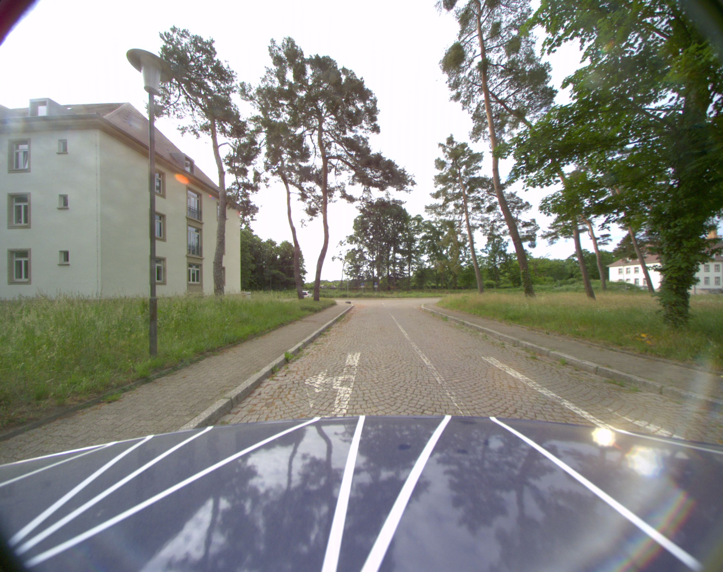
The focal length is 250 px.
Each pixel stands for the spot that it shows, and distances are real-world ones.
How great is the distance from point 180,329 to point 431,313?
14.5 meters

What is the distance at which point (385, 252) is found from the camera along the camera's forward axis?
75535 millimetres

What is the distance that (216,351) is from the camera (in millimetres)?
5901

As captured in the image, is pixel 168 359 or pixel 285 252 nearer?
pixel 168 359

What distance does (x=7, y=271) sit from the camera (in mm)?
16029

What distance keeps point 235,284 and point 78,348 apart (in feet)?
95.5

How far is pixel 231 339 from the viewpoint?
6.91 m

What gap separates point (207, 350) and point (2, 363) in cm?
279

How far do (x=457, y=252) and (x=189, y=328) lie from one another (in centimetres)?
3386

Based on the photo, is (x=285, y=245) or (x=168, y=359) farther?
(x=285, y=245)

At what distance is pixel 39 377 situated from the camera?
134 inches

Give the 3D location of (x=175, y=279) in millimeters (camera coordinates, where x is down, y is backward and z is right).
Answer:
(-831, -21760, -16021)

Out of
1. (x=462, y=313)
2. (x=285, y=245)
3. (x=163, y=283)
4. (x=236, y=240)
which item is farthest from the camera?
(x=285, y=245)

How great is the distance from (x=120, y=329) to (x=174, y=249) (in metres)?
20.5

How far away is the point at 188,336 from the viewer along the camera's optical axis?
622 cm

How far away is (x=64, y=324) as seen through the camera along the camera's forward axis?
13.0ft

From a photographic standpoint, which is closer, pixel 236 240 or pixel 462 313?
pixel 462 313

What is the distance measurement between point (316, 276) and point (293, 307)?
29.3ft

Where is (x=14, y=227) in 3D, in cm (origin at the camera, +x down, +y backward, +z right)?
(-388, -1609, -2206)

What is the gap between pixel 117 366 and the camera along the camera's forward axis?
4239mm

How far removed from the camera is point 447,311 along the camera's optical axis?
18.1 metres

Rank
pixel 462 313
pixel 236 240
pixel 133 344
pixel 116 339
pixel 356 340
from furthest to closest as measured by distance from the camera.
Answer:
pixel 236 240
pixel 462 313
pixel 356 340
pixel 133 344
pixel 116 339

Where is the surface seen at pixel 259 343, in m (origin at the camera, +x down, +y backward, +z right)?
(1.63, -7.51, -3.07)
